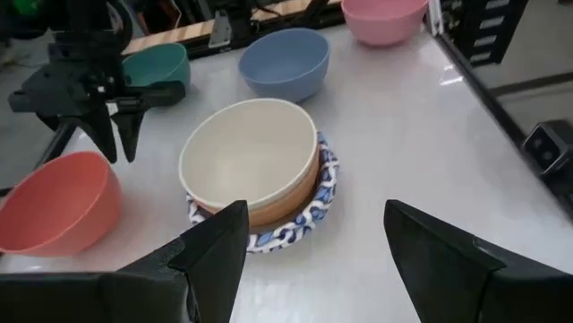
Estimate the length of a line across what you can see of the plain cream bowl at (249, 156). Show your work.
True span ≈ 15.1 cm
Opposite edges: (180, 157), (317, 157)
Span in the image = 317 − 180 = 137 px
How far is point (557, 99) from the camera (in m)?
1.617
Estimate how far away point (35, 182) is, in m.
0.412
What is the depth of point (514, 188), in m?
0.329
